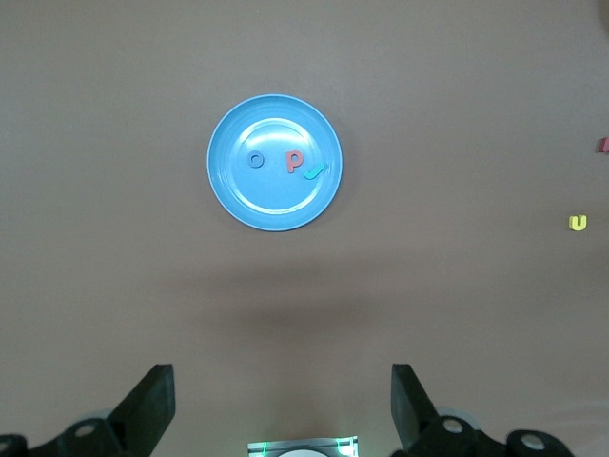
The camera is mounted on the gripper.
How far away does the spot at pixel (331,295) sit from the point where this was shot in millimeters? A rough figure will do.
roughly 605 mm
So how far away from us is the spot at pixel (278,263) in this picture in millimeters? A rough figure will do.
roughly 593 mm
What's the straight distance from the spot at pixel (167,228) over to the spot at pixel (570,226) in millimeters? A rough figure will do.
roughly 649 mm
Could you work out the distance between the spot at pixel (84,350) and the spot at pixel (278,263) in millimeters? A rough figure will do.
roughly 358 mm
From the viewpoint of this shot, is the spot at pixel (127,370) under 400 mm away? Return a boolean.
false
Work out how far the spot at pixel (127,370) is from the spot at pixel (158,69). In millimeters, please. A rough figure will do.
roughly 488 mm
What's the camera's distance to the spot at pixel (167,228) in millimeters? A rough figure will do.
roughly 578 mm
